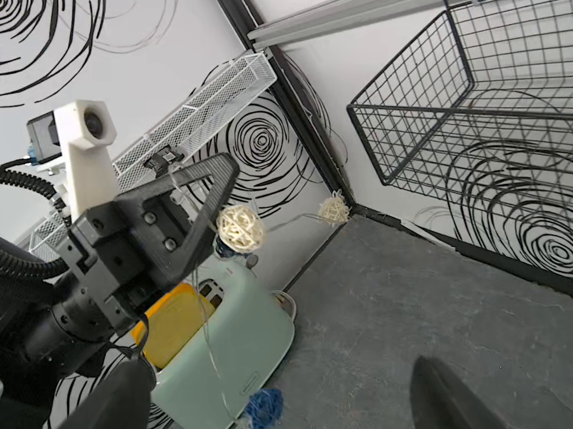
Across, is the cream ball at (243, 228) bigger than 0.5 in?
Yes.
what is distance of the blue ball at (263, 406) to the camera
Approx. 22.7 in.
Find the distance between the cream ball at (243, 228) and the camera.
Approx. 9.5 in.
